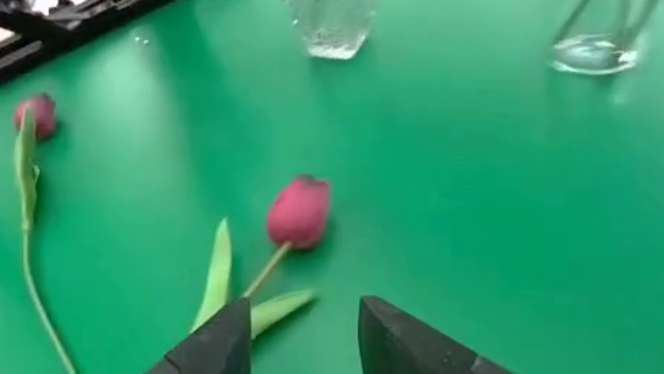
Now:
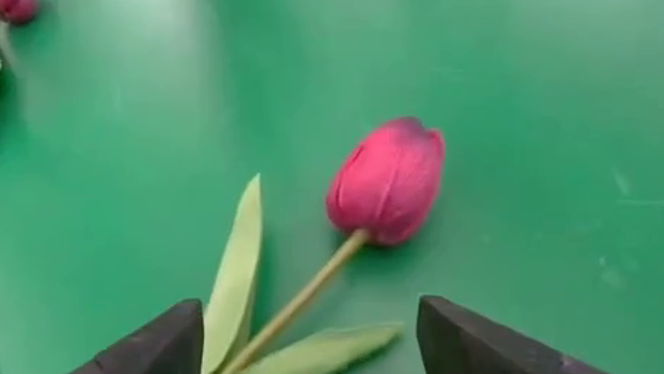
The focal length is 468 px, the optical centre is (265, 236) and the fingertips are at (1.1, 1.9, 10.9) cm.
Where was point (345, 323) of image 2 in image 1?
[285, 295]
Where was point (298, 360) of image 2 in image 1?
[259, 313]
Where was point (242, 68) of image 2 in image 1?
[204, 156]
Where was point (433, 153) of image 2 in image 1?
[323, 194]
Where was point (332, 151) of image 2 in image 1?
[268, 198]
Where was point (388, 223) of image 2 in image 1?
[301, 236]
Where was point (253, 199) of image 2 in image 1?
[224, 231]
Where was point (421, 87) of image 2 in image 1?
[319, 155]
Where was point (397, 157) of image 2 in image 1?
[302, 198]
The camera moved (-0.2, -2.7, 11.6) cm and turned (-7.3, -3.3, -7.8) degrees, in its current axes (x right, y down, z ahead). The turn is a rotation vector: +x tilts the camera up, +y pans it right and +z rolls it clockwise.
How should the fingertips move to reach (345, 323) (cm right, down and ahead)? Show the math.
Match in image 1: (285, 295)
Lens distortion: small
Corrected for the turn = (285, 295) rotated by (7.3, 3.3, 7.8) degrees = (308, 239)
Disparity in y = 239 − 323 = -84 px
Pixels from centre = 239 − 236 = 3 px
Depth = (focal length × move down − pixels from centre × move ahead) / disparity = (468 × (-2.7) − 3 × 11.6) / (-84) = (-1263.6 − 34.8) / (-84) = -1298.4 / (-84) = 15.5 cm
Right of the camera = (x − centre x) × depth / focal length = (345 − 265) × 15.5 / 468 = 2.6 cm
Down from the camera = (y − centre y) × depth / focal length = (323 − 236) × 15.5 / 468 = 2.9 cm
From the fingertips = (right, down, depth) − fingertips = (2.6, 2.9, 15.5) − (1.1, 1.9, 10.9) = (1.5, 1.0, 4.6) cm
Is that point where the fingertips would close? no
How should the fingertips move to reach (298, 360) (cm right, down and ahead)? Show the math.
Match in image 1: (259, 313)
Lens distortion: small
Corrected for the turn = (259, 313) rotated by (7.3, 3.3, 7.8) degrees = (280, 253)
Disparity in y = 253 − 360 = -107 px
Pixels from centre = 253 − 236 = 17 px
Depth = (focal length × move down − pixels from centre × move ahead) / disparity = (468 × (-2.7) − 17 × 11.6) / (-107) = (-1263.6 − 197.2) / (-107) = -1460.8 / (-107) = 13.7 cm
Right of the camera = (x − centre x) × depth / focal length = (298 − 265) × 13.7 / 468 = 1.0 cm
Down from the camera = (y − centre y) × depth / focal length = (360 − 236) × 13.7 / 468 = 3.6 cm
From the fingertips = (right, down, depth) − fingertips = (1.0, 3.6, 13.7) − (1.1, 1.9, 10.9) = (-0.1, 1.7, 2.8) cm
Is that point where the fingertips would close? no
